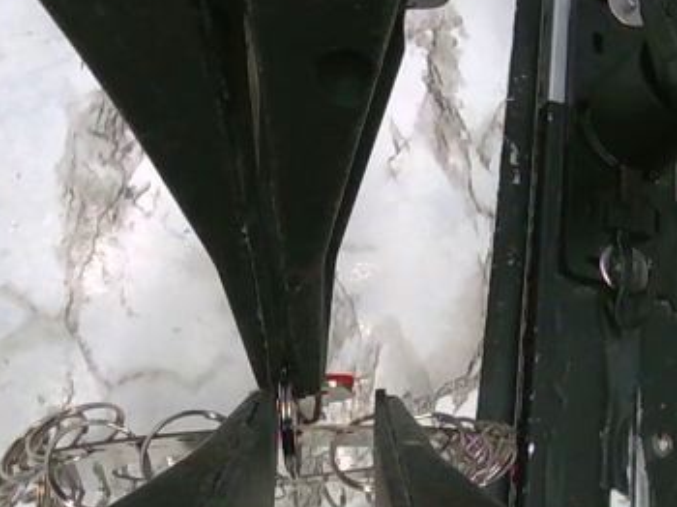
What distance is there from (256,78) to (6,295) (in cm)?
27.1

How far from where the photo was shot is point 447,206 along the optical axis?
40.9 centimetres

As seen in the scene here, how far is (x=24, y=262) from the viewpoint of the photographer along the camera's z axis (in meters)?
0.341

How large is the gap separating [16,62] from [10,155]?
0.050 metres

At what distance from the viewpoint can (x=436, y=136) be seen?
42.3 centimetres

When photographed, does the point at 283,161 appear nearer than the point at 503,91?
Yes

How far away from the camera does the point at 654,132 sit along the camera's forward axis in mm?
402

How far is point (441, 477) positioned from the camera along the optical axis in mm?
98

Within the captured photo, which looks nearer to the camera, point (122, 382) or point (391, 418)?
point (391, 418)

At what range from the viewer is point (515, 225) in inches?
16.58

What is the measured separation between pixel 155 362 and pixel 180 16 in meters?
0.268

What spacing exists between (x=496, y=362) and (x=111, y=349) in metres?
0.191

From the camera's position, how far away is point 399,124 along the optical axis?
0.419 m

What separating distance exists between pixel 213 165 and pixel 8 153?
0.922 ft

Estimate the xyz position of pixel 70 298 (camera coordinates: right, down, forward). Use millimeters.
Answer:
(-120, 21, 340)

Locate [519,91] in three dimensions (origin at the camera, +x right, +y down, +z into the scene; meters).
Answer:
(0.106, -0.094, 0.451)

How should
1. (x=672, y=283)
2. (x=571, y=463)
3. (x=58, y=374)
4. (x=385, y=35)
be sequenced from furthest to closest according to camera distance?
(x=672, y=283)
(x=571, y=463)
(x=58, y=374)
(x=385, y=35)

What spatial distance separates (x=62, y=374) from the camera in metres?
0.328

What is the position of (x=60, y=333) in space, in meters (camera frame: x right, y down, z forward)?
(-0.122, 0.036, 0.334)

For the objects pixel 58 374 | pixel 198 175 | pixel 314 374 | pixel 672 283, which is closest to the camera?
pixel 198 175

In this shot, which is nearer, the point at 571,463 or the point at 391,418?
the point at 391,418

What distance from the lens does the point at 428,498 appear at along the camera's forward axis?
90 mm
